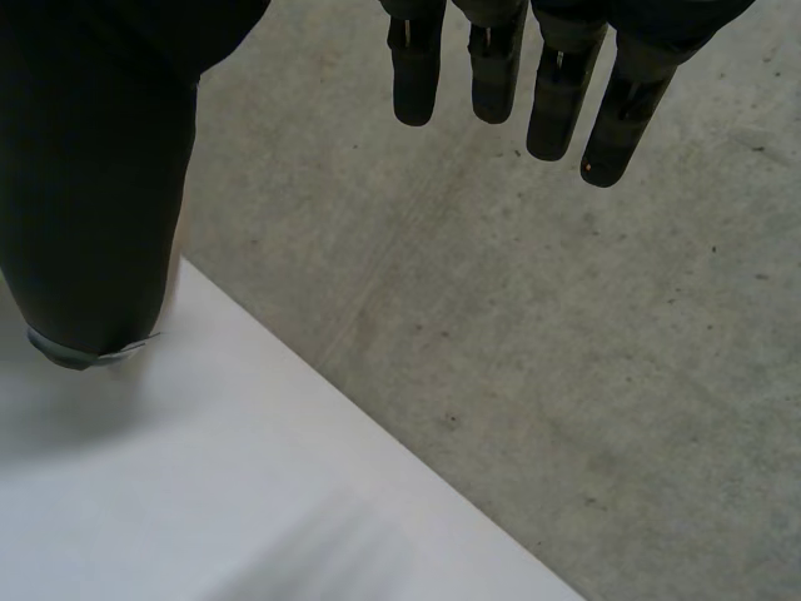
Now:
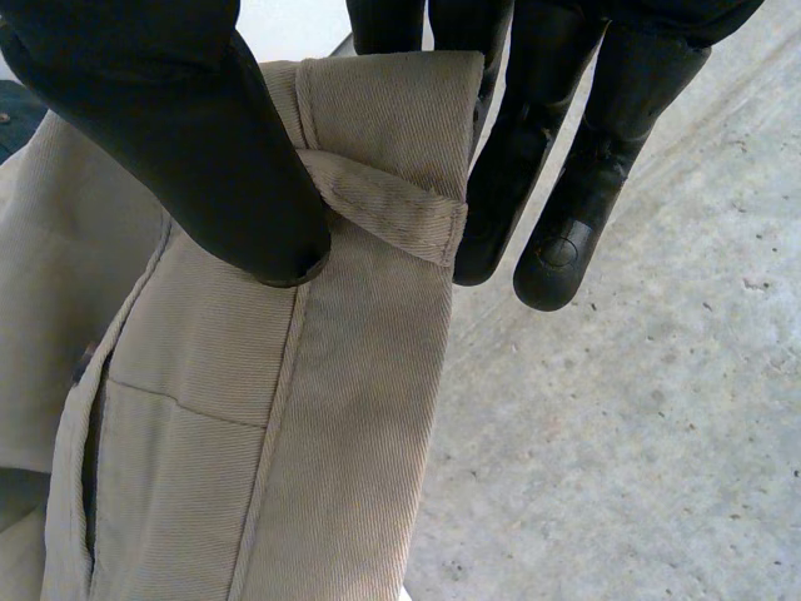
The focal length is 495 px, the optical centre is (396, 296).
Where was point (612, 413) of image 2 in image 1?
[554, 245]
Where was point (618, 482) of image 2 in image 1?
[571, 303]
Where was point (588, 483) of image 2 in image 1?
[547, 312]
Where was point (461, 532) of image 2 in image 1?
[447, 388]
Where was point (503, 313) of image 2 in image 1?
[437, 183]
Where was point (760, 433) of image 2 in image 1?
[680, 225]
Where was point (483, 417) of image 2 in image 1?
[442, 283]
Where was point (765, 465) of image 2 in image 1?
[688, 250]
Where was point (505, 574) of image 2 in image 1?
[492, 410]
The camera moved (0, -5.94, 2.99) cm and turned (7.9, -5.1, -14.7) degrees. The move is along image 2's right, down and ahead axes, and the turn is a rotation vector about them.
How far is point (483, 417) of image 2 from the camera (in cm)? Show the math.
In image 1: (442, 283)
Lens distortion: small
Without the rotation = (442, 283) rotated by (-7.9, 5.1, 14.7) degrees = (480, 369)
Parallax in y = 369 − 417 = -48 px
Pixels from centre = 369 − 296 = 73 px
Depth = (focal length × move down − pixels from centre × move ahead) ÷ parallax = (495 × (-5.94) − 73 × 2.99) ÷ (-48) = (-2940.3 − 218.27) ÷ (-48) = -3158.57 ÷ (-48) = 65.8 cm
